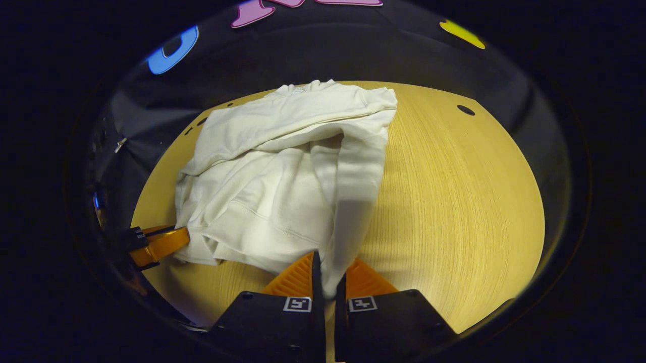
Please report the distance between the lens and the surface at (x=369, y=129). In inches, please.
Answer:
That's 8.4 inches.
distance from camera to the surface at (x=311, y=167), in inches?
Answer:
I'd estimate 8.3 inches.
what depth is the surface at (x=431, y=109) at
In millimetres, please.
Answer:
Somewhere near 273 millimetres.
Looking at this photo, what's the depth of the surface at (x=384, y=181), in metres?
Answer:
Maybe 0.198 metres.
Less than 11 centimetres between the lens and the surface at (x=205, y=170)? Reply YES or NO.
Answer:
NO
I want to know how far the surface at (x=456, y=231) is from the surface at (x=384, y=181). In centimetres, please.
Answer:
Approximately 12.1 centimetres.
